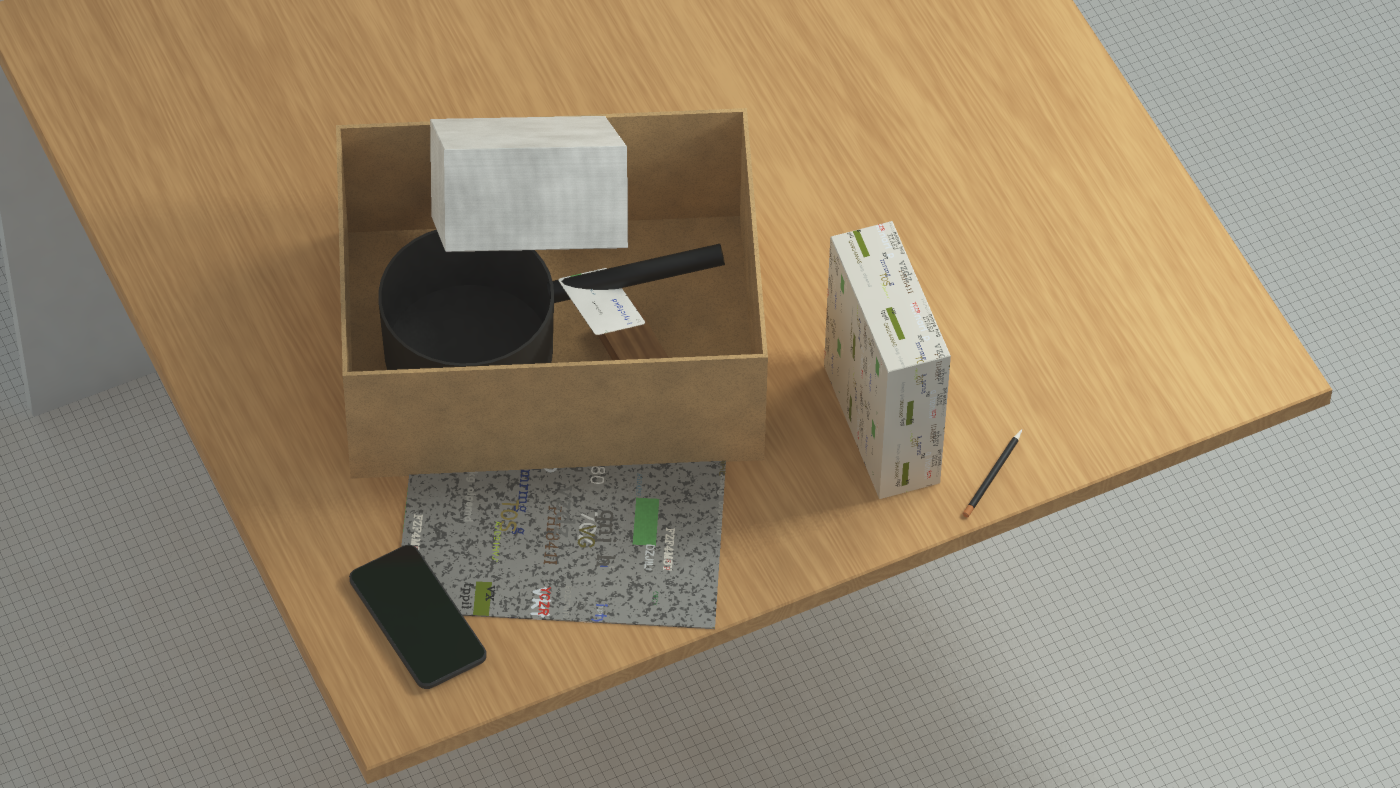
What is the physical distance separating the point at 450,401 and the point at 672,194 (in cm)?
38.2

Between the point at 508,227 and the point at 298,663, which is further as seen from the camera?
the point at 298,663

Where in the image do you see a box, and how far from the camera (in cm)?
[886, 359], 491.3 cm

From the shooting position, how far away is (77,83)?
5.364m

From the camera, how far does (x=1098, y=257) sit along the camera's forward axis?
17.221 feet

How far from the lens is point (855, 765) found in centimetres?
574.6

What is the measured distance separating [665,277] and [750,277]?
87 millimetres

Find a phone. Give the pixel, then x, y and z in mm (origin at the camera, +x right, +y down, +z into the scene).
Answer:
(417,616), at (-267, 210, 4981)

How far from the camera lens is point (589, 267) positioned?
5.232 meters

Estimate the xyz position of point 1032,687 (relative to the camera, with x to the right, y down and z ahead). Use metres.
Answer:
(0.366, 0.323, 5.807)

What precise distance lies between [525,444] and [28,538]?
3.410 feet

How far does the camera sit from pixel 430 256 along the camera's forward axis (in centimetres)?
516.2

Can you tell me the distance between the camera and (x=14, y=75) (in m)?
5.370

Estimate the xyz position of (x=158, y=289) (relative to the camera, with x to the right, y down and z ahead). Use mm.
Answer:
(-536, -103, 5214)

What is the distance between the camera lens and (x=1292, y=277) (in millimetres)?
6137

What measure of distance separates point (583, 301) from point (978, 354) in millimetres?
401

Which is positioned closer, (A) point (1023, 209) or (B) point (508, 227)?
(B) point (508, 227)

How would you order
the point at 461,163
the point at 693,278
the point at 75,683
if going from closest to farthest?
the point at 461,163, the point at 693,278, the point at 75,683

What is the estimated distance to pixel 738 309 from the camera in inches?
204.86
